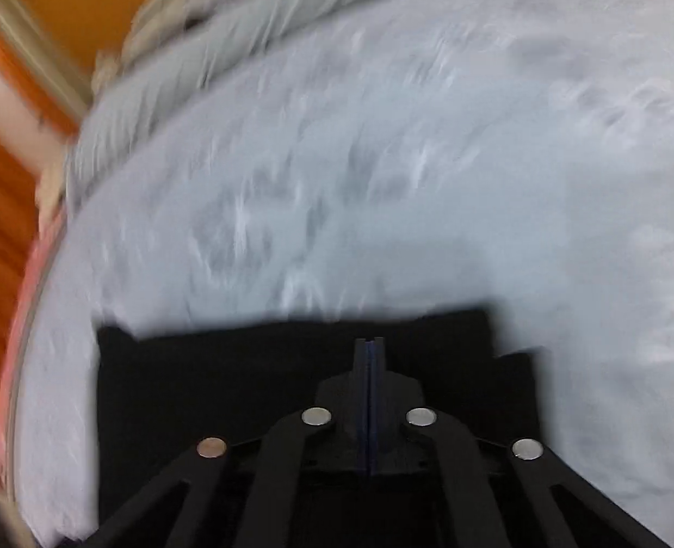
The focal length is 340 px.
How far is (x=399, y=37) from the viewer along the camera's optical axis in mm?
378

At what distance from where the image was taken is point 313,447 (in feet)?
0.242

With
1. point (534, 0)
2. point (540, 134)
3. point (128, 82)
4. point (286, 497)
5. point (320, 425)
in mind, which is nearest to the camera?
point (286, 497)

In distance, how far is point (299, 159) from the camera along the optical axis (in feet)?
1.043

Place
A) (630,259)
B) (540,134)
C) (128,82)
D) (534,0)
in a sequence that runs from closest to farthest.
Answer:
(630,259), (540,134), (534,0), (128,82)

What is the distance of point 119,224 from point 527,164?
649 mm

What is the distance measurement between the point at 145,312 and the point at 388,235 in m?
0.284

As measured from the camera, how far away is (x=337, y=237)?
0.240 m

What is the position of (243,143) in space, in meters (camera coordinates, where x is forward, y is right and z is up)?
(0.408, -0.125, 0.168)

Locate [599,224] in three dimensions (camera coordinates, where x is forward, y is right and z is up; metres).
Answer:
(0.147, 0.147, 0.028)

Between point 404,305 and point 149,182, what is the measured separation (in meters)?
0.576

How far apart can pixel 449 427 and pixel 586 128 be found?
0.231 metres

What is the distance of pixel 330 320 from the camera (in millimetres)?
208

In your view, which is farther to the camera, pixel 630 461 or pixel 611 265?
pixel 611 265

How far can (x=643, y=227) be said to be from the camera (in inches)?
5.14

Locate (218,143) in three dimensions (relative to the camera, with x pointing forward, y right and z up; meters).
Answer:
(0.456, -0.181, 0.190)

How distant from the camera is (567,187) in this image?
0.167 meters

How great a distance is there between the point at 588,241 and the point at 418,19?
17.27 inches

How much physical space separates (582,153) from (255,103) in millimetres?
461

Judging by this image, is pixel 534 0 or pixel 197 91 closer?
pixel 534 0

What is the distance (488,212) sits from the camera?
18.9 centimetres

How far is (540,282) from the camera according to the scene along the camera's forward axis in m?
0.154
